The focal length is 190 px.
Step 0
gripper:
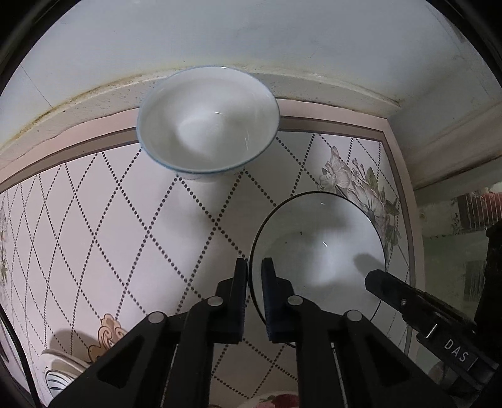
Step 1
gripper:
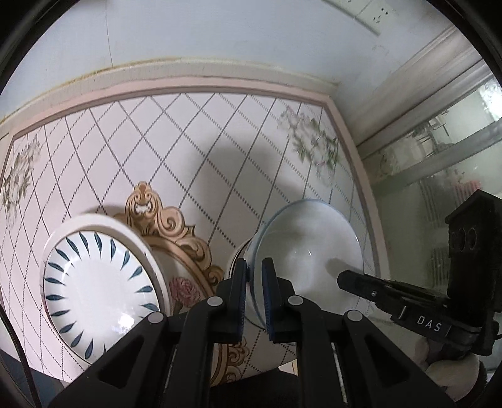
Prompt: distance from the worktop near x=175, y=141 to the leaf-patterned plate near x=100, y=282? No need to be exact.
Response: 23 cm

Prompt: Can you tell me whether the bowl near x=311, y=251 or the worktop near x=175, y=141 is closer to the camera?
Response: the bowl

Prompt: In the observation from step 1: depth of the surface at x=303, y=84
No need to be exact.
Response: 39 cm

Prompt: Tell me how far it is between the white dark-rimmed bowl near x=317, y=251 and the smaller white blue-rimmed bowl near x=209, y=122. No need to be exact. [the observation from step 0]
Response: 17 cm

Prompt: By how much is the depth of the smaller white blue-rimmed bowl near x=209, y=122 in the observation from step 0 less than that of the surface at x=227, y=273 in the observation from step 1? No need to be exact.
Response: 6 cm

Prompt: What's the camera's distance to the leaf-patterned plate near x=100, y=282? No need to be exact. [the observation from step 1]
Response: 18 cm

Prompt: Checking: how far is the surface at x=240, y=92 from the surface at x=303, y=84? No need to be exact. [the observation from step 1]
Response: 18 cm

